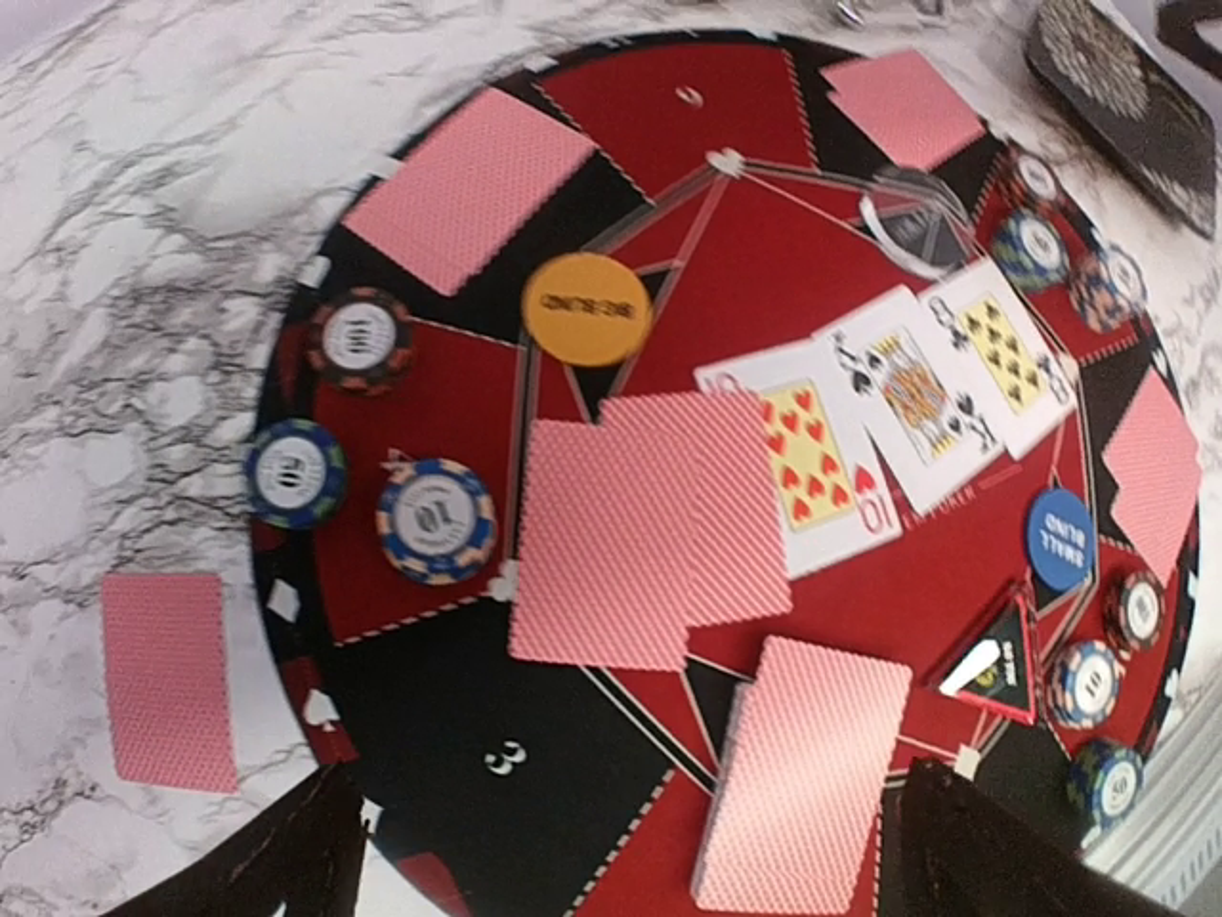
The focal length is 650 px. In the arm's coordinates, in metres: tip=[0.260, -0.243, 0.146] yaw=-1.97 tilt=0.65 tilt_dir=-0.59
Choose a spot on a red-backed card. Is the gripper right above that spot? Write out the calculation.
Red-backed card: pixel (739, 583)
Spot straight below the gripper: (576, 696)
Gap right in the image: about 0.061 m
Gap up in the image: about 0.041 m
Image right, in the arm's axes = (cos(yaw), sin(yaw)) = (cos(-1.97), sin(-1.97)) = (-0.389, -0.921)
Image up, in the arm's axes = (-sin(yaw), cos(yaw)) = (0.921, -0.389)
Move = gap right * image right + gap up * image up = 0.061 * (-0.389, -0.921) + 0.041 * (0.921, -0.389) = (0.014, -0.072) m
New position = tip + move = (0.260, -0.243) + (0.014, -0.072) = (0.274, -0.315) m
Length of the move = sqrt(0.014^2 + (-0.072)^2) = 0.073 m
Lined up (within 0.02 m)? 0.073 >= 0.02, so no
